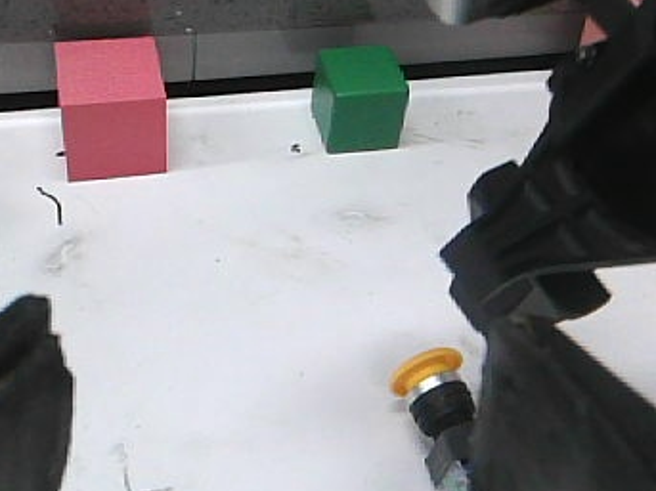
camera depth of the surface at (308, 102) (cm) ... 62.6
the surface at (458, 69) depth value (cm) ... 66.5
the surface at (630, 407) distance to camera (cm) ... 9.1
